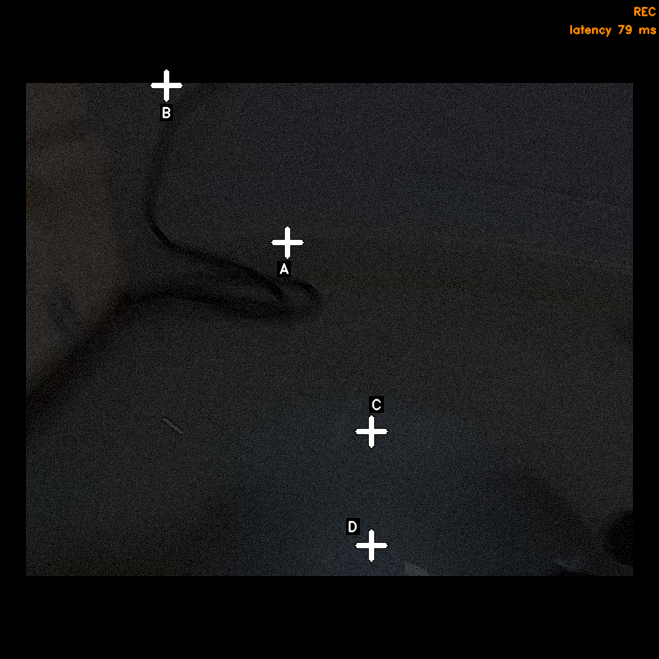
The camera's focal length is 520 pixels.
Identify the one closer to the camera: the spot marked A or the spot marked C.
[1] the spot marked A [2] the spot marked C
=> [2] the spot marked C
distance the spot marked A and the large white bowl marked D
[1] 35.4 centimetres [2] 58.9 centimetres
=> [1] 35.4 centimetres
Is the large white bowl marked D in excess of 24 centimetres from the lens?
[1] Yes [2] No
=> [2] No
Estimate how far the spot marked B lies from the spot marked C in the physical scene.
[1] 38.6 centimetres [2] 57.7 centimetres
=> [1] 38.6 centimetres
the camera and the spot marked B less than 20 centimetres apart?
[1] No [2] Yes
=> [1] No
